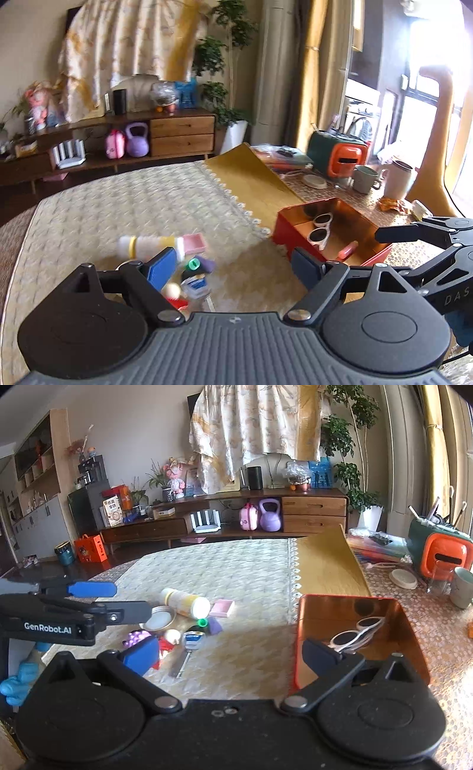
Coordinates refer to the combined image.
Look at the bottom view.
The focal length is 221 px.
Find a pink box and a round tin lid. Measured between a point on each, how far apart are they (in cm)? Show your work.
Pink box: at (221, 607), depth ≈ 44.6 cm
Round tin lid: at (159, 619), depth ≈ 41.1 cm
Gap in the image plane ≈ 12.2 cm
Depth gap = 44.6 − 41.1 = 3.5 cm
Straight-line distance = √(gap in the image plane² + depth gap²) = √(12.2² + 3.5²) = 12.7 cm
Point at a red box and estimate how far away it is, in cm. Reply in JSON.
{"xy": [331, 610], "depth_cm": 34.7}
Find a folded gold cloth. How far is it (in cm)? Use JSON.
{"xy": [325, 563], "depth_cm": 55.4}
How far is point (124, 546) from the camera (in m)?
2.356
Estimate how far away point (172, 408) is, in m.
1.552
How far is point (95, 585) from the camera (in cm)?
20.1
